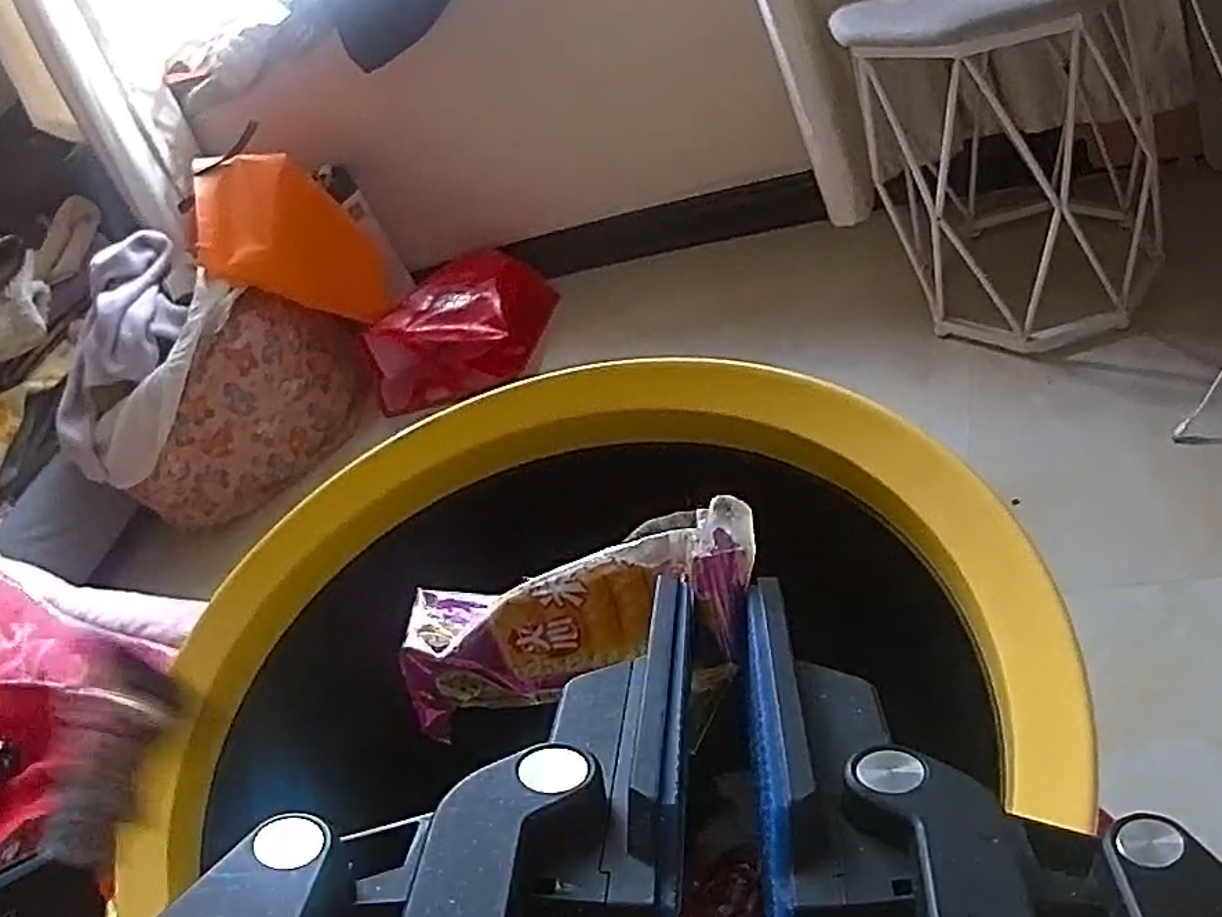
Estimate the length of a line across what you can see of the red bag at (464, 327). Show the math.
Actual size ~ 37.1 cm
Edge pixels: (370, 362), (556, 293)
Size in the image = sqrt((556 - 370)**2 + (362 - 293)**2) = 198 px
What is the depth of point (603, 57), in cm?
129.5
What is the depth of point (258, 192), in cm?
132.7
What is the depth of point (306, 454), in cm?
143.9
